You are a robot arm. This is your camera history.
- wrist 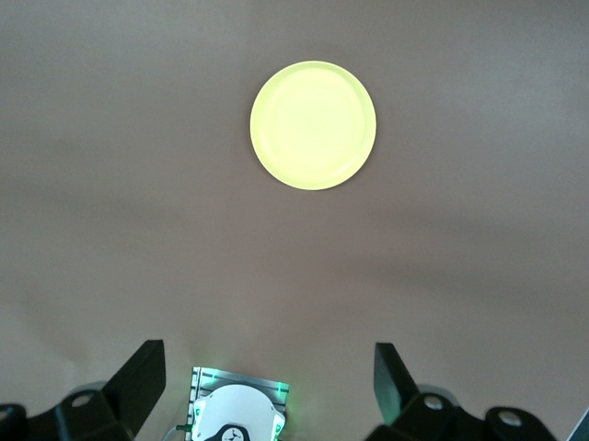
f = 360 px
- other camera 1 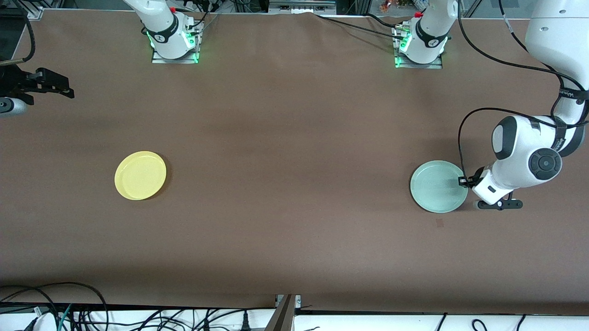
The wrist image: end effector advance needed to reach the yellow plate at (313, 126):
15.5 inches
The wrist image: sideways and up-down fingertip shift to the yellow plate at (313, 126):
1.6 inches to the right, then 6.3 inches up
